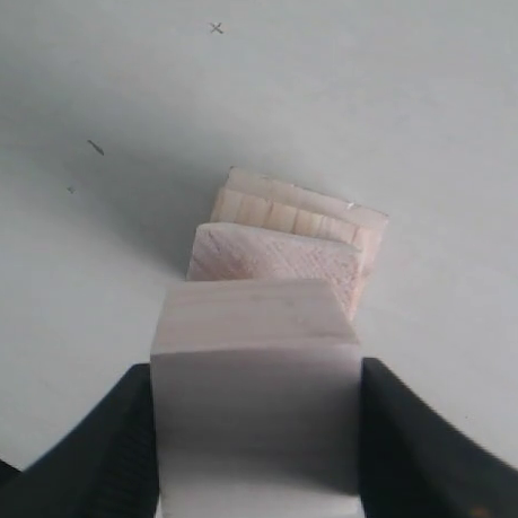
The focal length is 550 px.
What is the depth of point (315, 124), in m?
0.34
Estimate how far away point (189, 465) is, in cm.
11.3
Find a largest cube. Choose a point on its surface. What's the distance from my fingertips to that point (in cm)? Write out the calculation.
Where the fingertips would meet: pixel (253, 404), depth ≈ 12.0 cm
Largest cube: pixel (256, 358), depth ≈ 10.9 cm
Ahead = object depth - fingertip depth = 10.9 - 12.0 = -1.1 cm
Right of the fingertips ≈ 0.0 cm
Down from the fingertips ≈ -1.2 cm
Straight-line distance = sqrt(ahead^2 + right^2 + down^2) = sqrt((-1.1)^2 + 0.0^2 + (-1.2)^2) = 1.6 cm
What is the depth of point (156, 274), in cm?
35.5
